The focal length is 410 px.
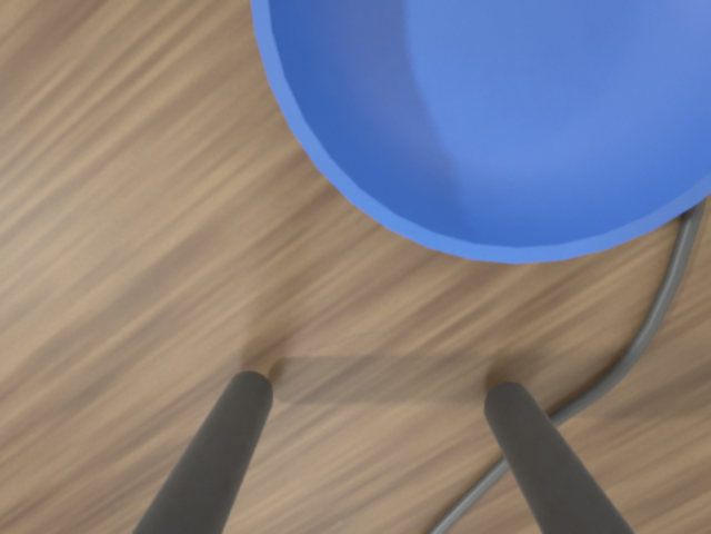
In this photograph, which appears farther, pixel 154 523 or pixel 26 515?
pixel 26 515

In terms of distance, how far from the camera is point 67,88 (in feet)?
0.32

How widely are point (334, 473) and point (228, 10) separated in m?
0.12

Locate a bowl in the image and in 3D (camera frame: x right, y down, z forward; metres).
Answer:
(500, 115), at (0.032, -0.034, 0.090)

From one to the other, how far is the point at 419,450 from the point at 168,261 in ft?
0.28

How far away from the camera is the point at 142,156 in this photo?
0.10 metres

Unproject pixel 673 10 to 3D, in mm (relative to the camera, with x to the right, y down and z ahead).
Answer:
(64, -51, 82)

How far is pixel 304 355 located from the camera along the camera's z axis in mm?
109

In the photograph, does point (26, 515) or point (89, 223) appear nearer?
point (89, 223)

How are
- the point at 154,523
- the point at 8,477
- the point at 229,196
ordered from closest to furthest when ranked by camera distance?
the point at 154,523 < the point at 229,196 < the point at 8,477

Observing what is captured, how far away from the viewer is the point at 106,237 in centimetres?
10.5

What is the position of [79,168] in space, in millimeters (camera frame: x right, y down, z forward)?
(-69, -25, 101)

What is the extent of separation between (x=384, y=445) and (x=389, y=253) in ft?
0.18

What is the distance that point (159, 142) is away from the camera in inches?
3.90

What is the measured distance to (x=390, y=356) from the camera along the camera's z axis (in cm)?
10.8

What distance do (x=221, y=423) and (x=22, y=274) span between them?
2.88 inches

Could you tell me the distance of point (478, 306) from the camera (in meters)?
0.10

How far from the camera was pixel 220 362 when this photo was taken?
11.0cm
